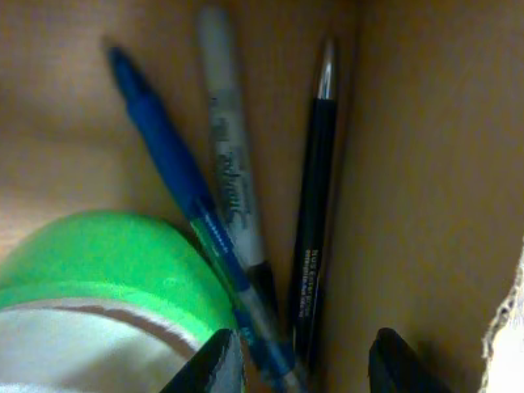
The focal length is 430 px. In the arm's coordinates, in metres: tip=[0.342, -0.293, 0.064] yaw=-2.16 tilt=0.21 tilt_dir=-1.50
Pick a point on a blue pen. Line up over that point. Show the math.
Blue pen: at (274, 358)
Spot straight below the gripper: (281, 227)
Offset right in the picture ≈ -0.005 m
Offset up in the picture ≈ -0.049 m
Picture right, in the arm's axes = (cos(yaw), sin(yaw)) = (cos(-2.16), sin(-2.16)) = (-0.556, -0.831)
Picture up, in the arm's axes = (-sin(yaw), cos(yaw)) = (0.831, -0.556)
Move = offset right × picture right + offset up × picture up = -0.005 × (-0.556, -0.831) + (-0.049) × (0.831, -0.556) = (-0.038, 0.031) m
Goal = tip + move = (0.342, -0.293) + (-0.038, 0.031) = (0.304, -0.262) m
Length of the move = √((-0.038)² + 0.031²) = 0.049 m
Lined up before moving (within 0.02 m)? 0.049 ≥ 0.02, so no
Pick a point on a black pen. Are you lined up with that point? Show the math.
Black pen: at (305, 284)
Spot straight below the gripper: (281, 227)
Offset right in the picture ≈ 0.008 m
Offset up in the picture ≈ -0.023 m
Picture right, in the arm's axes = (cos(yaw), sin(yaw)) = (cos(-2.16), sin(-2.16)) = (-0.556, -0.831)
Picture up, in the arm's axes = (-sin(yaw), cos(yaw)) = (0.831, -0.556)
Move = offset right × picture right + offset up × picture up = 0.008 × (-0.556, -0.831) + (-0.023) × (0.831, -0.556) = (-0.024, 0.006) m
Goal = tip + move = (0.342, -0.293) + (-0.024, 0.006) = (0.318, -0.287) m
Length of the move = √((-0.024)² + 0.006²) = 0.025 m
Lined up (within 0.02 m)? 0.025 ≥ 0.02, so no
